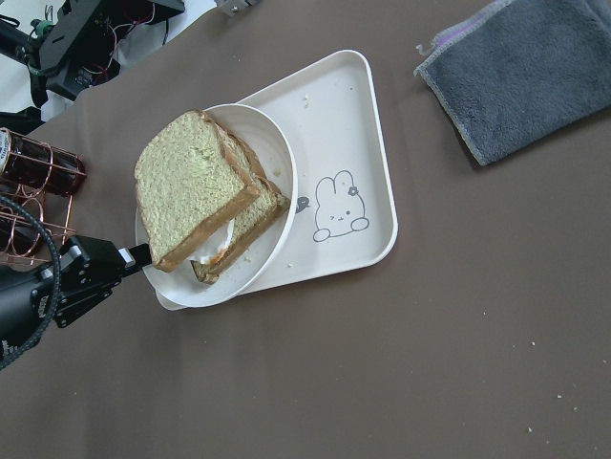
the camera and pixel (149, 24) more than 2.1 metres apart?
no

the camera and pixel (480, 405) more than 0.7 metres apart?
no

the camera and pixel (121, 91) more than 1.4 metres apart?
no

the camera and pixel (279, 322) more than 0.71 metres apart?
no

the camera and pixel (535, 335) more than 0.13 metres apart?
yes

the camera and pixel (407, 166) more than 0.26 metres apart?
yes

